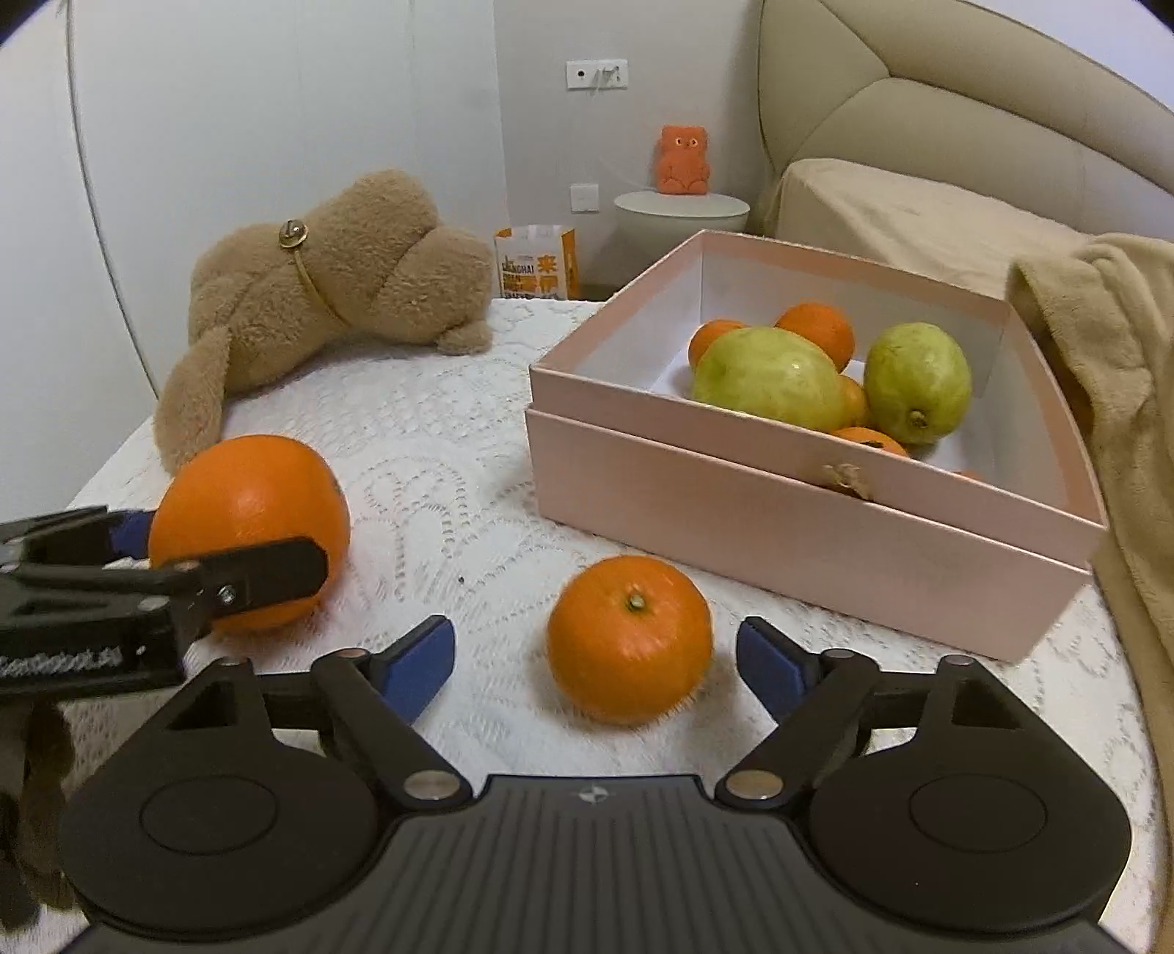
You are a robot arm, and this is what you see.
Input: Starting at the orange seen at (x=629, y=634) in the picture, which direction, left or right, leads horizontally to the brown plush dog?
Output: Left
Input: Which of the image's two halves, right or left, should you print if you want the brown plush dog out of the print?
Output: Right
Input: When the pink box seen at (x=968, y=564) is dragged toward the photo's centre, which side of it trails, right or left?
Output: Right
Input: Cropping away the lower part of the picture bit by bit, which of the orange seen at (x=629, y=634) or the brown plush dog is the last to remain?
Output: The brown plush dog
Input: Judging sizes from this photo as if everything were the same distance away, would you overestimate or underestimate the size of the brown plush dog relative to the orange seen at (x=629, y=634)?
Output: Underestimate
